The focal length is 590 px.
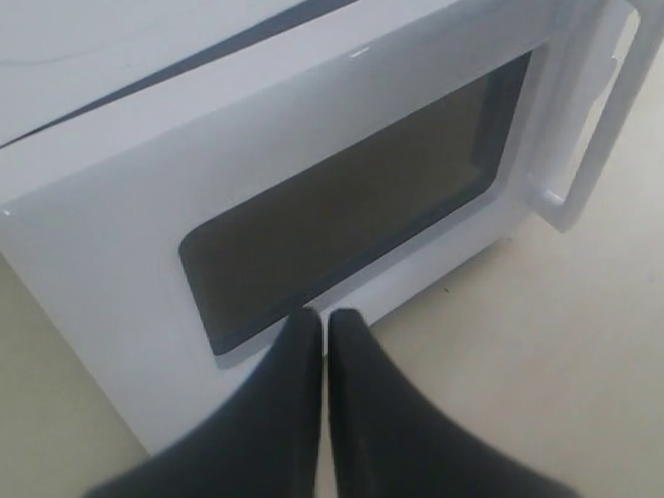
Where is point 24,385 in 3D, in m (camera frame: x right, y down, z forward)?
(-0.225, 0.099, 0.443)

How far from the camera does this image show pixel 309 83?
25.1cm

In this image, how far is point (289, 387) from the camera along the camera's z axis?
84 mm

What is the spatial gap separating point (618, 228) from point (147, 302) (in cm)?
41.3

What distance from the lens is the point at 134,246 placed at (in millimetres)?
239

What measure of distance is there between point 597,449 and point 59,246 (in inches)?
13.90

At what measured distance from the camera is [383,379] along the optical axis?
86 millimetres

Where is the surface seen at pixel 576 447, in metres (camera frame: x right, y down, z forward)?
(0.160, 0.130, 0.400)

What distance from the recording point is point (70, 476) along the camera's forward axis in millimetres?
400

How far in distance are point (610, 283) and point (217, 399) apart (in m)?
0.319

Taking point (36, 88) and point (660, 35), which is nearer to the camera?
point (36, 88)

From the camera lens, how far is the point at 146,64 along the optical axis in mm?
237

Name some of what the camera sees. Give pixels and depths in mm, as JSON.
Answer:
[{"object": "handle", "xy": [623, 104], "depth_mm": 356}]

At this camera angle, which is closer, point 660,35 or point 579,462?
point 660,35

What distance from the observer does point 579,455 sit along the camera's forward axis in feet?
1.304

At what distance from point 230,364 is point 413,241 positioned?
15.6 centimetres

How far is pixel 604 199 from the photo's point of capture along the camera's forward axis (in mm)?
535
